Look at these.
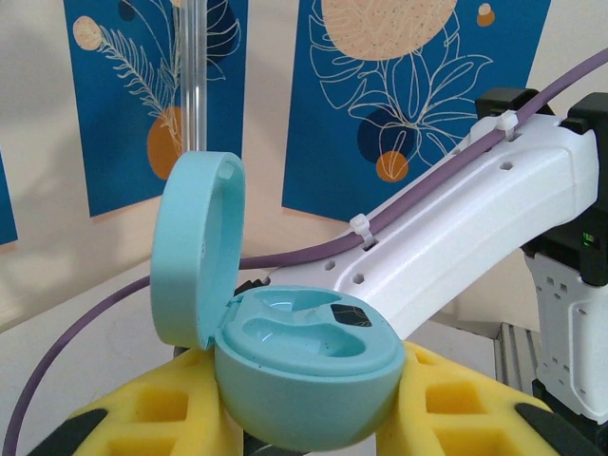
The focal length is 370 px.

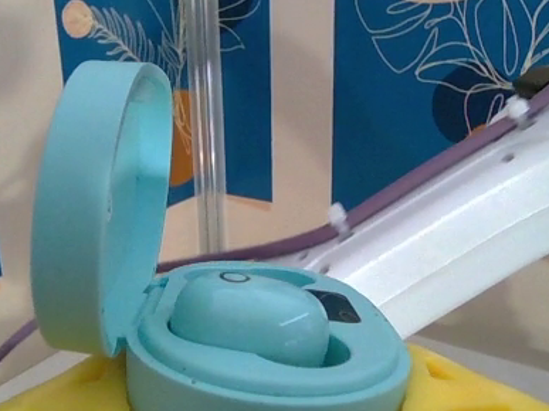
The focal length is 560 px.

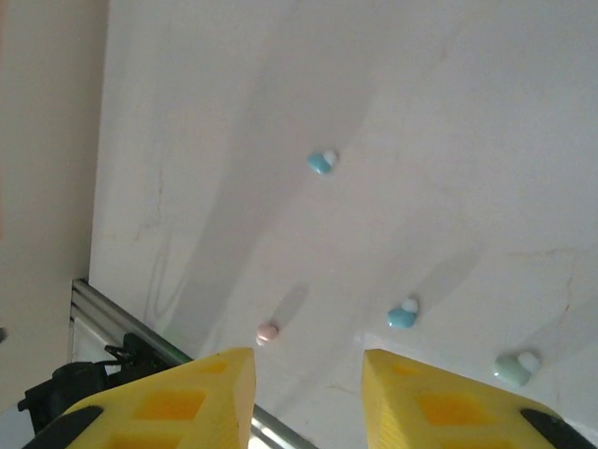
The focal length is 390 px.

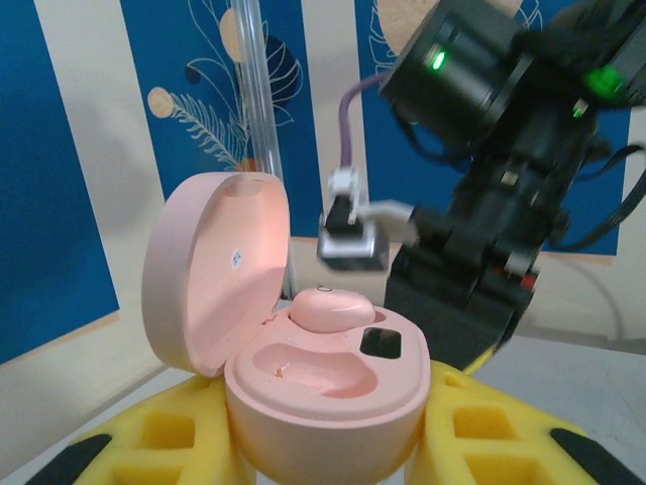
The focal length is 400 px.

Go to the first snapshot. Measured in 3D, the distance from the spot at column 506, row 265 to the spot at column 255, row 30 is 671 mm.
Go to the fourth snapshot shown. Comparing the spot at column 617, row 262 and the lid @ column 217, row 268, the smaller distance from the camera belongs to the lid @ column 217, row 268.
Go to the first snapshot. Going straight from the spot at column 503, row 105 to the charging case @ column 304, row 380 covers 220 mm.
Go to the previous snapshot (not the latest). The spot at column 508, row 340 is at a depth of 252 mm.
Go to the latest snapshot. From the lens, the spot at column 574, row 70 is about 203 mm away.
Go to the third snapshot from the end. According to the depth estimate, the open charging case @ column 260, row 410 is 61 mm from the camera.
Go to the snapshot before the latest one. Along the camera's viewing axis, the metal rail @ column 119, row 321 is 595 mm out.
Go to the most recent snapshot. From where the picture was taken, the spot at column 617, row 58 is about 190 mm away.
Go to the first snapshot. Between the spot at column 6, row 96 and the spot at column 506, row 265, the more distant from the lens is the spot at column 506, row 265.
